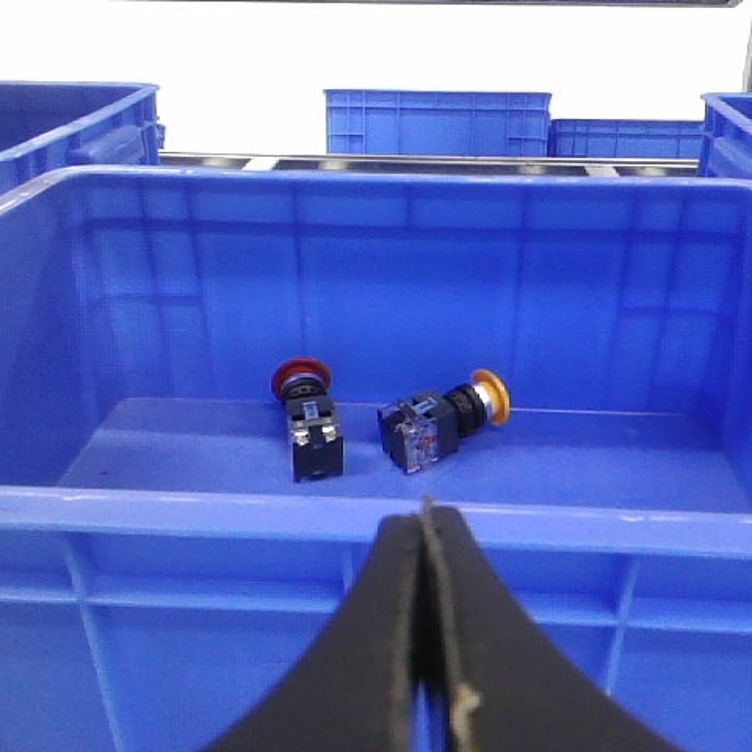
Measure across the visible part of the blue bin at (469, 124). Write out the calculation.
True size ~ 42.3 cm
Edge pixels: (326, 121), (548, 125)
Size in the image = sqrt((548 - 326)**2 + (125 - 121)**2) = 222 px
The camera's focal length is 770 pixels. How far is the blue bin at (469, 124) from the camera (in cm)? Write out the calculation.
Distance = focal length * true size / size in the image = 770 * 42.3 / 222 = 146.7 cm
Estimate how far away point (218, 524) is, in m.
0.18
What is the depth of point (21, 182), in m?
0.52
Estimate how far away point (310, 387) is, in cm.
48.6
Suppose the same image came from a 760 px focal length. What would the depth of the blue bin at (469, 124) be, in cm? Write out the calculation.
Distance = focal length * true size / size in the image = 760 * 42.3 / 222 = 144.8 cm
